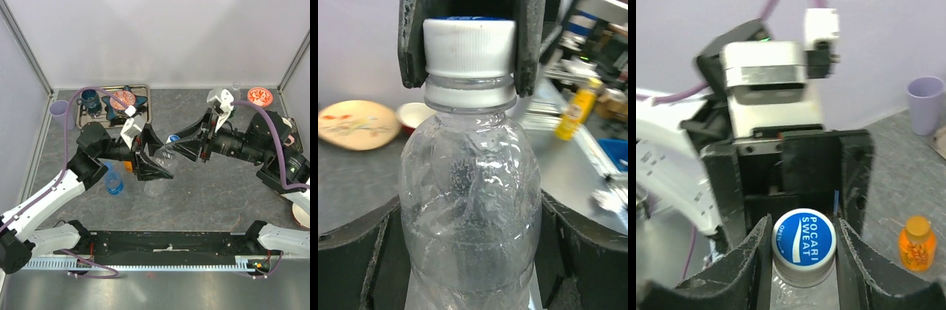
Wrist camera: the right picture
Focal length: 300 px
gripper opening for the small orange bottle at (x=918, y=243) (centimeters): 6
measured depth of the small orange bottle at (x=918, y=243) (centimeters): 49
